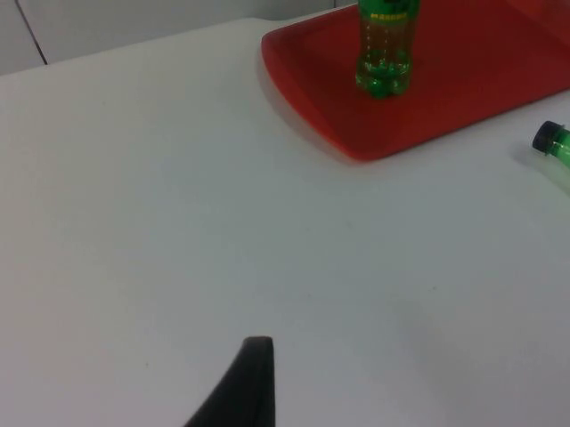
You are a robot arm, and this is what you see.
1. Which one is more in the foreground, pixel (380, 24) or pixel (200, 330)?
pixel (200, 330)
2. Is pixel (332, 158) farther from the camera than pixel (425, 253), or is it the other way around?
pixel (332, 158)
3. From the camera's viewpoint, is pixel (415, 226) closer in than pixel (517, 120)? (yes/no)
Yes
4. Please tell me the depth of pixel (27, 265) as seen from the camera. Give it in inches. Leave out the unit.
19.7
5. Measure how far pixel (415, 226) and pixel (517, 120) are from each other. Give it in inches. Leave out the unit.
7.4
